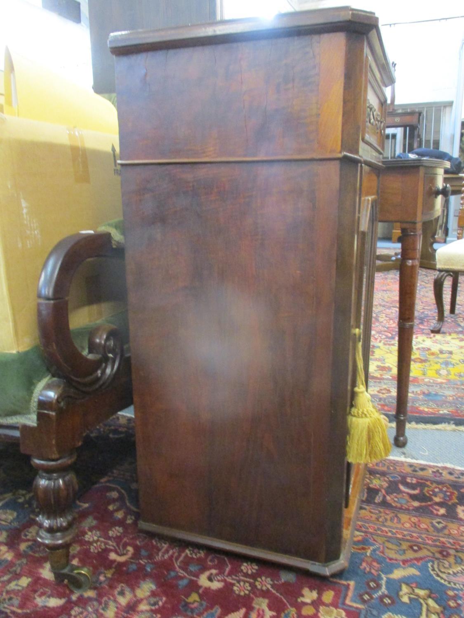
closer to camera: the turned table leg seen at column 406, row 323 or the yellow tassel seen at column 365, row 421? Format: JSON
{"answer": "yellow tassel"}
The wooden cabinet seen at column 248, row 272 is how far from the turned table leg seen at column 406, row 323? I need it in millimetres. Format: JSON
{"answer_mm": 637}
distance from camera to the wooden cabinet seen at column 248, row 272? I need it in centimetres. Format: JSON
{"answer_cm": 124.3}
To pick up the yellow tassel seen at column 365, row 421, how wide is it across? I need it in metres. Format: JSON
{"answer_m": 0.066}
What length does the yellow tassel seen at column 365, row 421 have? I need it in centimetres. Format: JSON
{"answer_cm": 22.9}
